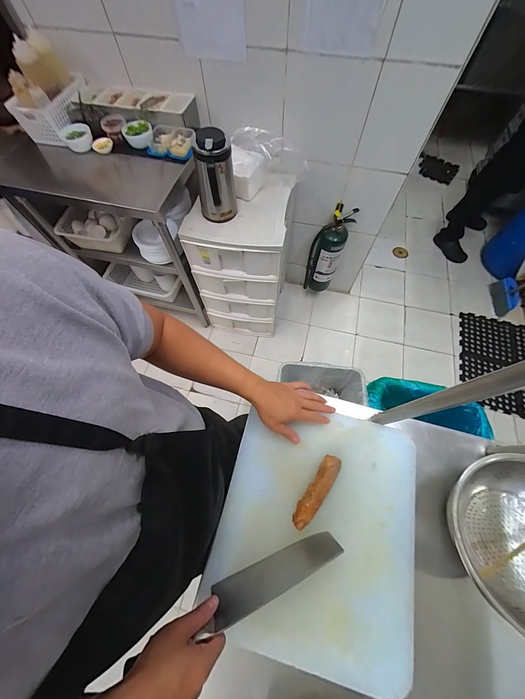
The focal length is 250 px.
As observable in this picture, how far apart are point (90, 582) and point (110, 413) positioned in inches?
5.55

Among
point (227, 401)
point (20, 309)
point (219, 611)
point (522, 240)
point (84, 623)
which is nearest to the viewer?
point (20, 309)

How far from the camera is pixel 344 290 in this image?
68.43 inches

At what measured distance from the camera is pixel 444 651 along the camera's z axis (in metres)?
0.424

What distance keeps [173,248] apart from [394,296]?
150.8 cm

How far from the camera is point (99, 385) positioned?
0.207 metres

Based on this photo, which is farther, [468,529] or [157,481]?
[468,529]

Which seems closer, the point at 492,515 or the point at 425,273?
the point at 492,515

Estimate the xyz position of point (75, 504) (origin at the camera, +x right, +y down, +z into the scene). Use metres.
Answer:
(-0.137, 0.113, 0.180)

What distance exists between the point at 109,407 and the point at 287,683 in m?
0.523

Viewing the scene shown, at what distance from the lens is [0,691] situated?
154mm

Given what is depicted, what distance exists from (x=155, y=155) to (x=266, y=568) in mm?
1282

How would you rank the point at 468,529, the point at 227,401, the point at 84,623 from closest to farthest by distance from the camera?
the point at 84,623
the point at 468,529
the point at 227,401

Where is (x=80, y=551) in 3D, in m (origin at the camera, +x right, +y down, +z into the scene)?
(-0.141, 0.158, 0.192)

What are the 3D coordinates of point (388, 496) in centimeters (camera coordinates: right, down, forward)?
(23.4, 27.3, 45.5)

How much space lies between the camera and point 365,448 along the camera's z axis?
49.6 cm

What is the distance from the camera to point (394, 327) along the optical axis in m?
1.693

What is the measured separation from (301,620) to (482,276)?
2.303 metres

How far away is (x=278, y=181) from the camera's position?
105.8 centimetres

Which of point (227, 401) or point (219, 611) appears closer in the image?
point (219, 611)

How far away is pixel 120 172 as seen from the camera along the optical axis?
39.58 inches

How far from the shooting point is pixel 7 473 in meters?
0.150

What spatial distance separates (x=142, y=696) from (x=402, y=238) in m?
2.484
